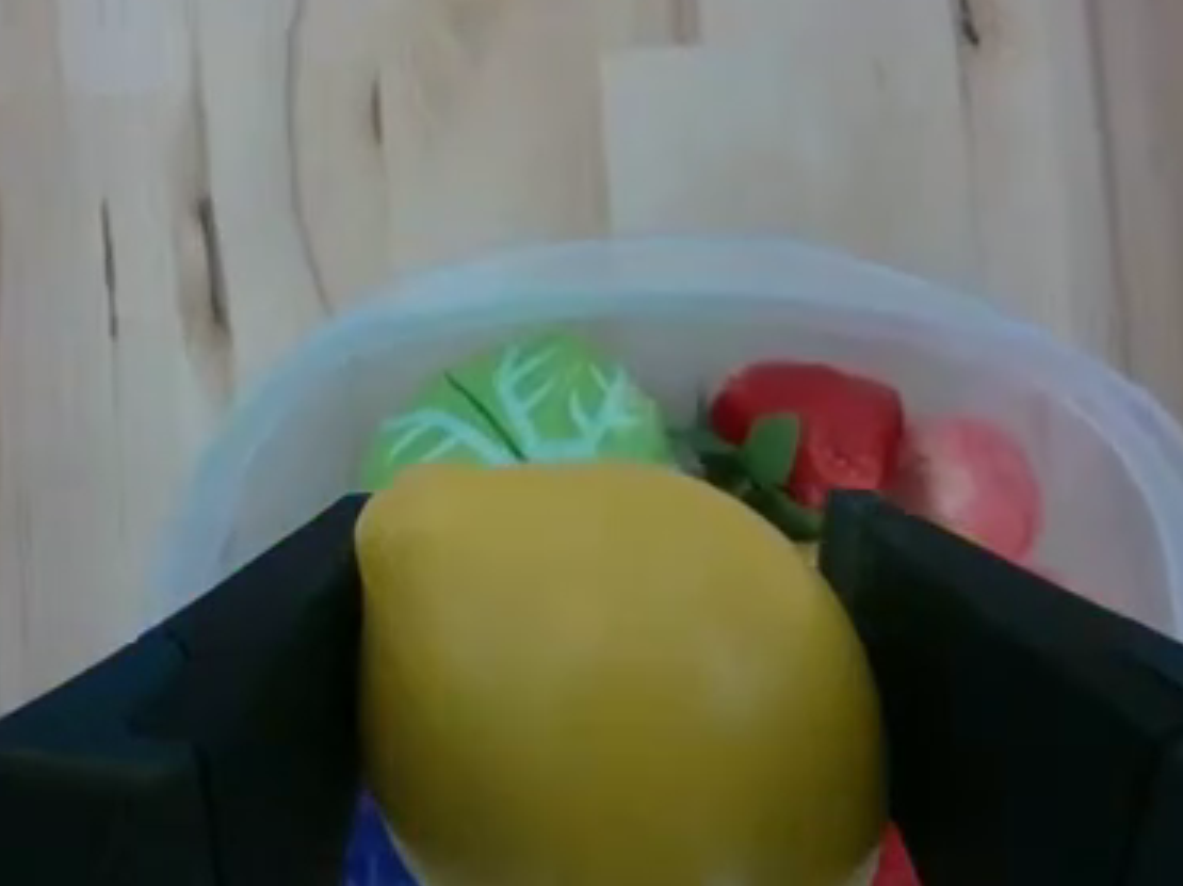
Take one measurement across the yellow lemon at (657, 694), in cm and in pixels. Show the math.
True size ~ 4.1 cm
Endpoints: (359, 694), (874, 694)
Apparent size = 874 - 359 = 515 px
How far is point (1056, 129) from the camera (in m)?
0.202
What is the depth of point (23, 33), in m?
0.211
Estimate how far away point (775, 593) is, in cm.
8.1
